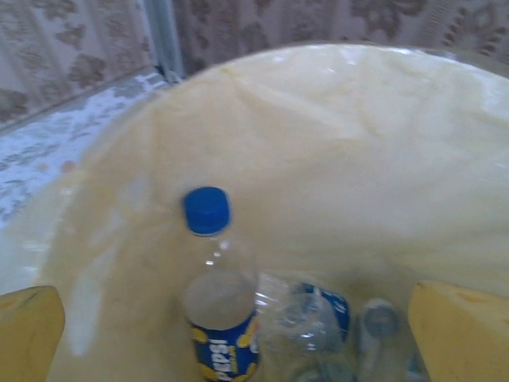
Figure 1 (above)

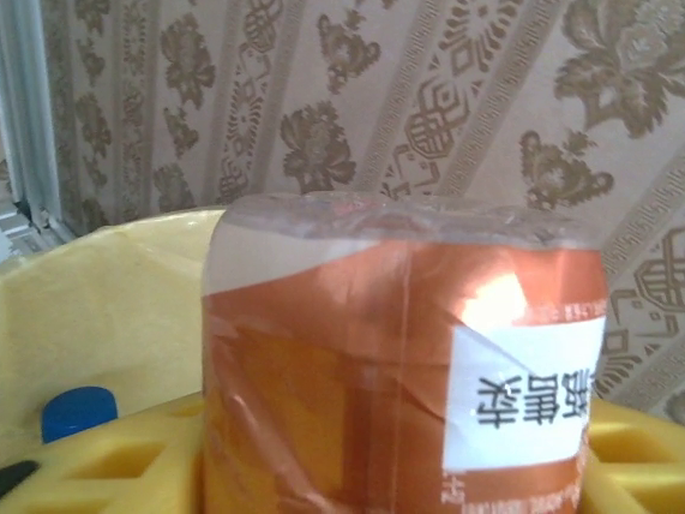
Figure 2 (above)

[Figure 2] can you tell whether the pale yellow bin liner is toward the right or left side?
Left.
